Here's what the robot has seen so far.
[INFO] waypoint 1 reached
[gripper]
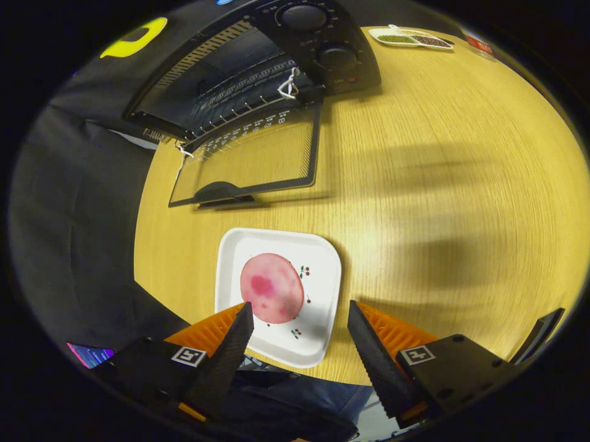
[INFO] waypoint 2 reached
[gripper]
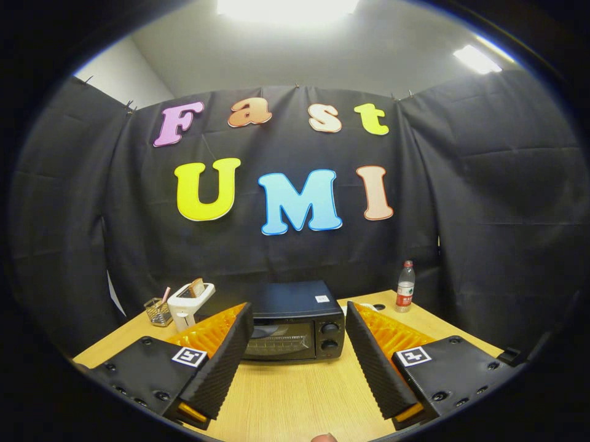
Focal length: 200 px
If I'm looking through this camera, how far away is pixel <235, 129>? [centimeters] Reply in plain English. It's 85.0 centimeters away.
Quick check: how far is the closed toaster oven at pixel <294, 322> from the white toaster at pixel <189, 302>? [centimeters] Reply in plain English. approx 32.4 centimeters
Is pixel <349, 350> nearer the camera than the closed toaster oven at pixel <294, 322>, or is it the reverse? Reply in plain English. The closed toaster oven at pixel <294, 322>, I think.
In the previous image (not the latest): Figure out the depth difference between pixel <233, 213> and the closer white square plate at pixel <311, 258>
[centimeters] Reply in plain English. 7.3 centimeters farther.
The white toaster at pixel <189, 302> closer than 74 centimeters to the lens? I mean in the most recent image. Yes
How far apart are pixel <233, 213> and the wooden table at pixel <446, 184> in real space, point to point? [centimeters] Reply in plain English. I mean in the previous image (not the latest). approx 24.9 centimeters
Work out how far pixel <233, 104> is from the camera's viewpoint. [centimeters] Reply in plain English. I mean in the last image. Its depth is about 85.9 centimeters.
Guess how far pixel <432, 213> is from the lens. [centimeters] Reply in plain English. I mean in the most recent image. It's 80.9 centimeters away.
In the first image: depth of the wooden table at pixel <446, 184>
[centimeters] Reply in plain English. Approximately 13.5 centimeters.
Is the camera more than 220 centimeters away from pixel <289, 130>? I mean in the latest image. No
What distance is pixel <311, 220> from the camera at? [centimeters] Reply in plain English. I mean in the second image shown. 84.8 centimeters, roughly.
